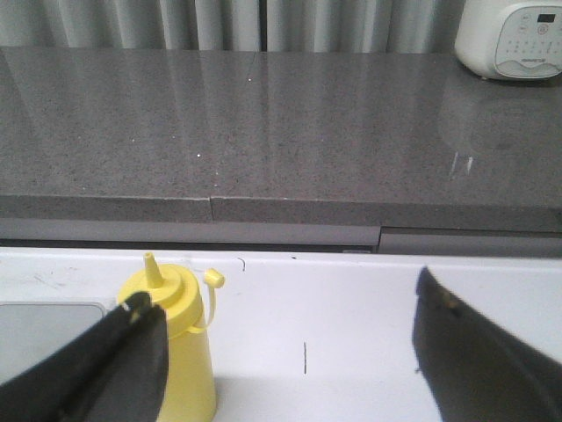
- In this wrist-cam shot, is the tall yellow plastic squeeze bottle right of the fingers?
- no
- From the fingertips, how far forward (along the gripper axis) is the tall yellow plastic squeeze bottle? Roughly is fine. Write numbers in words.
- eighteen centimetres
